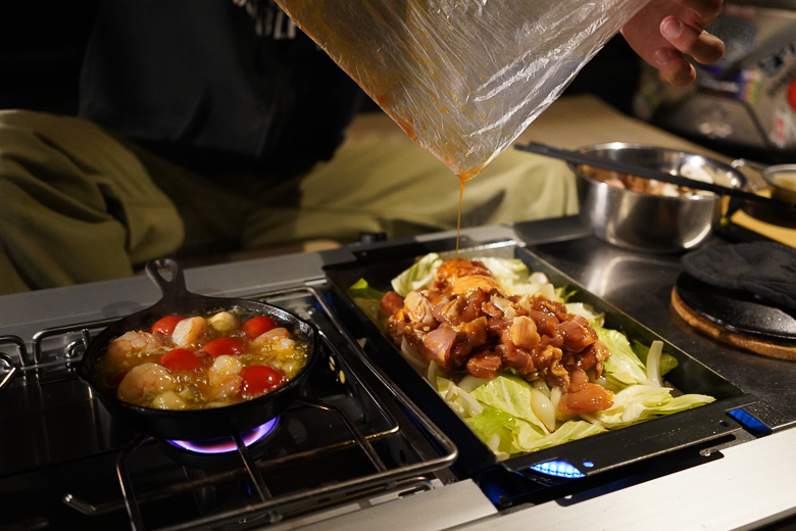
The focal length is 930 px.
what depth is the black rectangular griddle pan seen at 564,454 at
[inches] Roughly is fine. -> 24 inches
Which of the cooked shrimp seen at 145,383 and the surface at 598,257 is at the front, depth-wise? -> the cooked shrimp seen at 145,383
dist the cast iron skillet seen at 196,417 to the black rectangular griddle pan seen at 564,454, in inches? Roughly is fine. -> 9 inches
Next: the surface at 498,128 or the stainless steel pot seen at 648,207, which is closer to the camera? -> the surface at 498,128
The cast iron skillet seen at 196,417 closer than the surface at 508,343? Yes or no? -> yes
camera to the surface at 109,25 distance pls
[inches] Roughly is fine. -> 46 inches
I want to know how far the stainless steel pot seen at 648,207 is from the surface at 498,128. [inches] Roughly is fine. -> 10 inches
